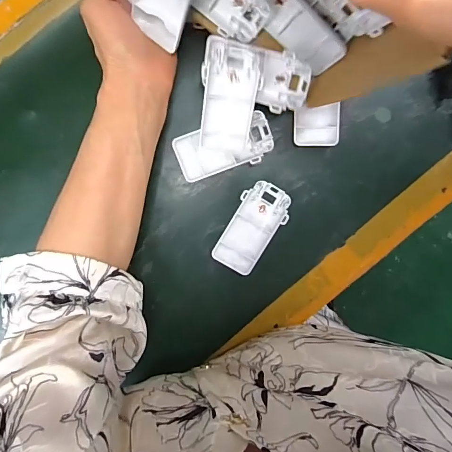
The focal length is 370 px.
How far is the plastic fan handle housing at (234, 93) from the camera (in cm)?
34.1
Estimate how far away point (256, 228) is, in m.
0.38
